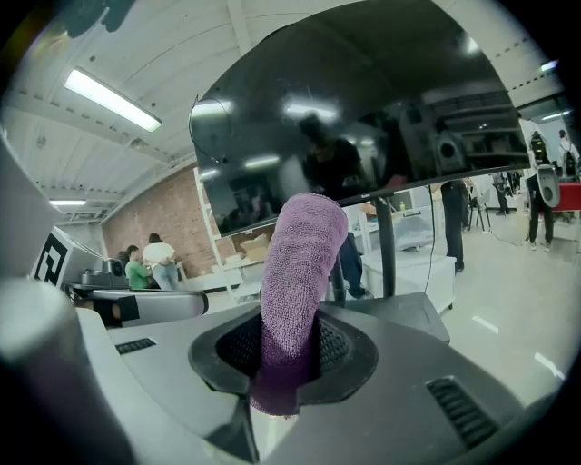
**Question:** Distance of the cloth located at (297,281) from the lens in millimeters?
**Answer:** 83 millimeters

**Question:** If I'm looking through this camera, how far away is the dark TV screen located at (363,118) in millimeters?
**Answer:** 255 millimeters

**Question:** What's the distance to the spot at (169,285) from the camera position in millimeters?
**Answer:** 1466 millimeters

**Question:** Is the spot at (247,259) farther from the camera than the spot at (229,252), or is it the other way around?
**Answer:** the spot at (229,252)

